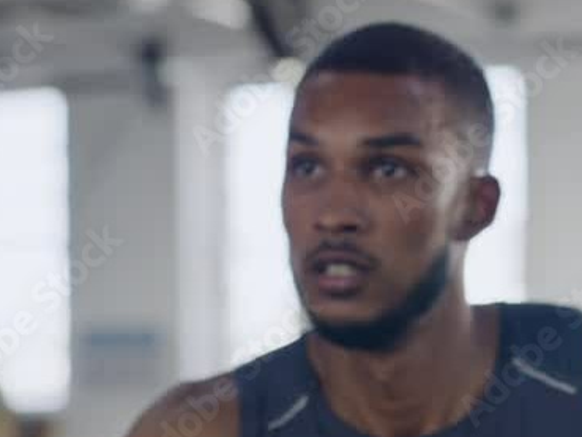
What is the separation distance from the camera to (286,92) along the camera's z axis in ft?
19.1

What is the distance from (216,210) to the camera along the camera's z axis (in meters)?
9.72

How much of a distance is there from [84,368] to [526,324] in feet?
26.4

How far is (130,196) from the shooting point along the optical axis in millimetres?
9638

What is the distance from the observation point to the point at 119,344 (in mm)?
9633

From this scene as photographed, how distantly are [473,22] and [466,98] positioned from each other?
6929 mm

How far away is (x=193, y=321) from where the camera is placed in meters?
9.55

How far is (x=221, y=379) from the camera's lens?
6.12 ft

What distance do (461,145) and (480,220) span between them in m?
0.09

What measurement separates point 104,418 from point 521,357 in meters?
8.01

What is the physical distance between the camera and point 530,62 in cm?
875

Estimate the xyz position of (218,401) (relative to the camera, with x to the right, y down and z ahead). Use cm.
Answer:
(-7, 19, 184)

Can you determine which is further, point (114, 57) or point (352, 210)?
point (114, 57)

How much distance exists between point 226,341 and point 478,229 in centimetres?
792

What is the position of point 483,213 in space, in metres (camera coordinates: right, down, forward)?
(0.20, 0.00, 1.84)

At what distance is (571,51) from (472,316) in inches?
260

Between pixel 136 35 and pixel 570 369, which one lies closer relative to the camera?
pixel 570 369

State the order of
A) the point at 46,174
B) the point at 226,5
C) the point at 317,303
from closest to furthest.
the point at 317,303 < the point at 226,5 < the point at 46,174

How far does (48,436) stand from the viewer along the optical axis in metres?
9.52

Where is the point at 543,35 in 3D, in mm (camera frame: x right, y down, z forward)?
(1213, -880, 8536)

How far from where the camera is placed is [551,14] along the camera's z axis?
8.51 meters

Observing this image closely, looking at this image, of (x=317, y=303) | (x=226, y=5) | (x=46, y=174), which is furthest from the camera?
(x=46, y=174)

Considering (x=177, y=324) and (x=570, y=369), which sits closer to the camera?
(x=570, y=369)
